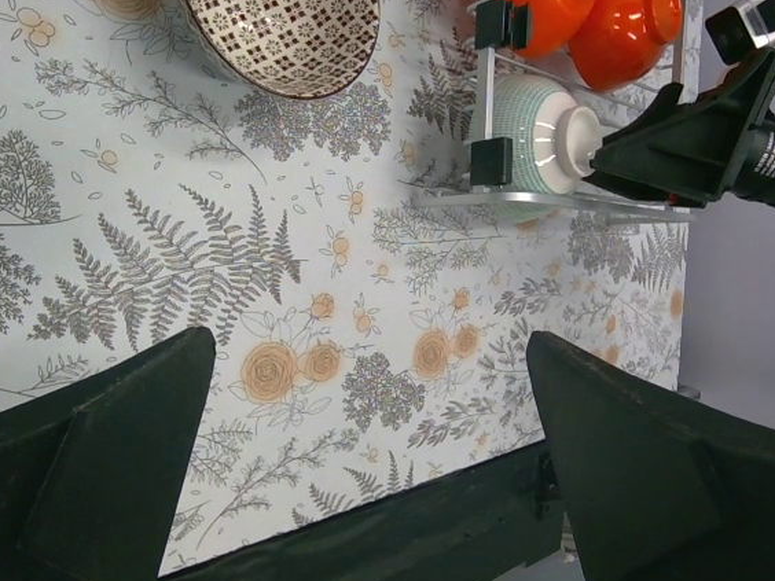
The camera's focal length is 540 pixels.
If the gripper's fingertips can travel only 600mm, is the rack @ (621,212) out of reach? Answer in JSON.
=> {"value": false}
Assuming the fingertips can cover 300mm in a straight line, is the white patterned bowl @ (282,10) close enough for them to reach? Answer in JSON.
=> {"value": true}
